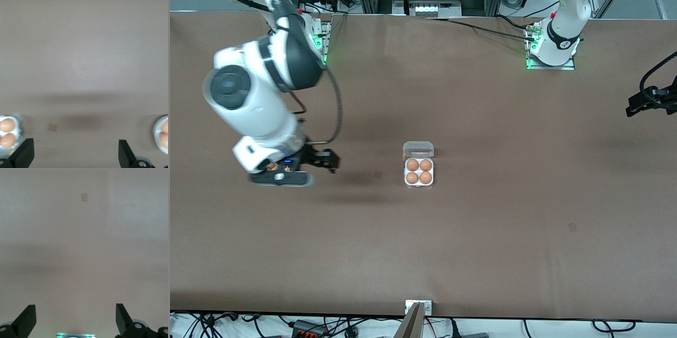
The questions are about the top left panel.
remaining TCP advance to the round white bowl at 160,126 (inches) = 9
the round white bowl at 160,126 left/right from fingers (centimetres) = 22 to the right
